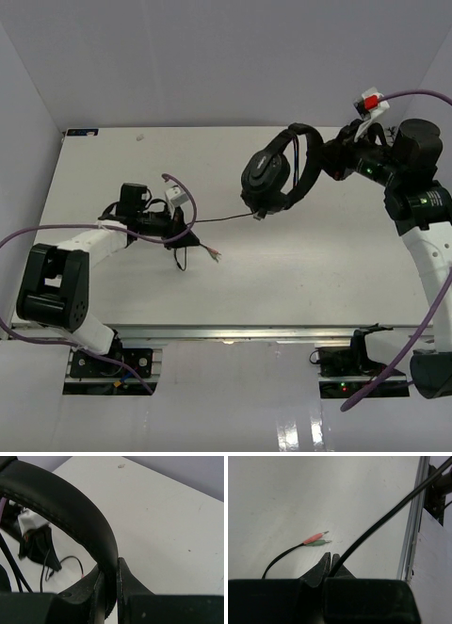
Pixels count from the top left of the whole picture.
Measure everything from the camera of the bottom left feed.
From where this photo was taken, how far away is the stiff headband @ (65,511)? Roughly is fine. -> 9 centimetres
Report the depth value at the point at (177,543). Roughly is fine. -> 55 centimetres
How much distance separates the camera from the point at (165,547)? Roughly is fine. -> 55 centimetres
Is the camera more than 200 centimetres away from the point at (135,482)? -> no
